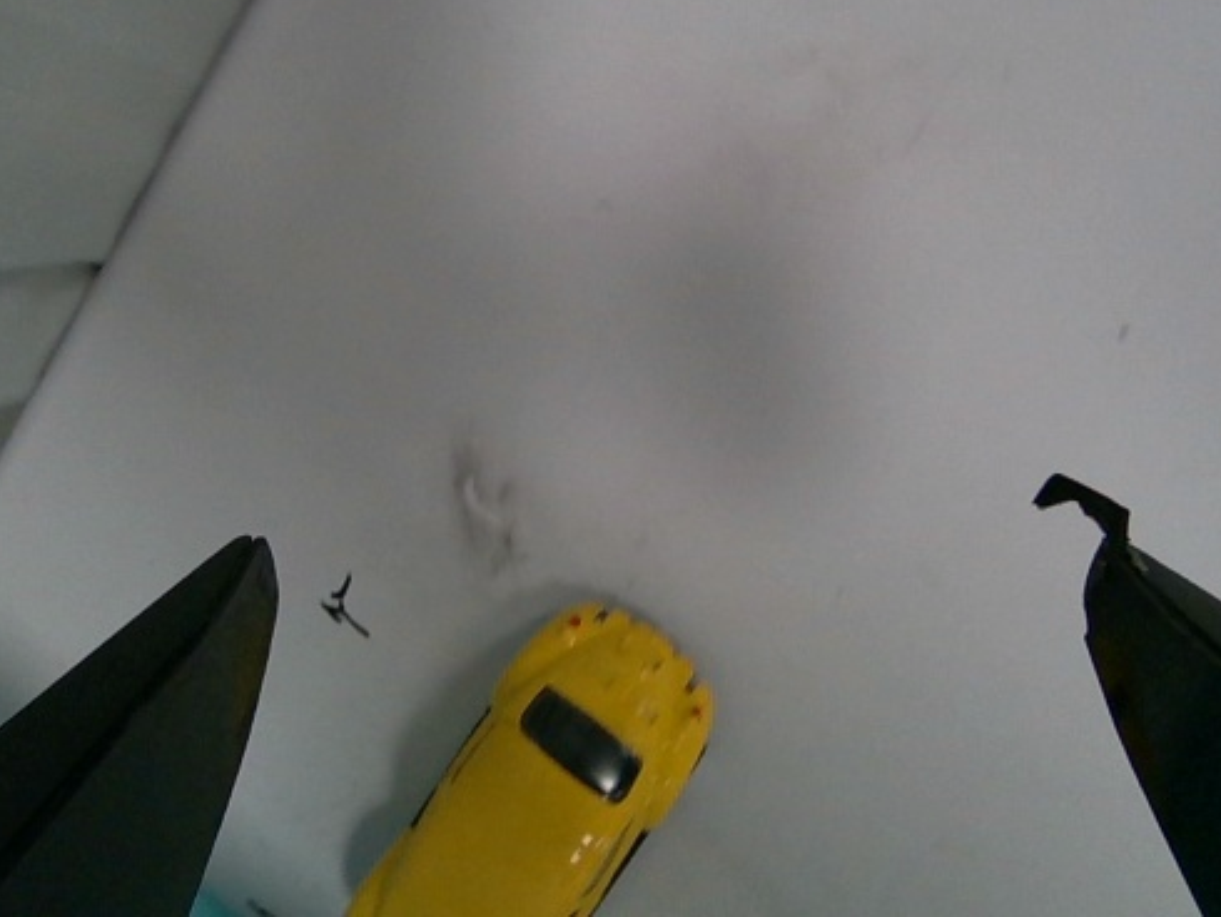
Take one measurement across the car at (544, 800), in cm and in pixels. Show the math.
Actual size: about 4.2 cm
Edge pixels: (462, 745), (629, 857)
Size in pixels = sqrt((629 - 462)^2 + (857 - 745)^2) = 201 px
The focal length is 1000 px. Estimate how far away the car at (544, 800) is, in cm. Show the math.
Distance = focal length * actual size / size in pixels = 1000 * 4.2 / 201 = 20.9 cm
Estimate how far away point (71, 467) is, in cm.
27.9
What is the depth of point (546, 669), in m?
0.217
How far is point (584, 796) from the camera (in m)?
0.199
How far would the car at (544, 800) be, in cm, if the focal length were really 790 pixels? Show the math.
Distance = focal length * actual size / size in pixels = 790 * 4.2 / 201 = 16.5 cm
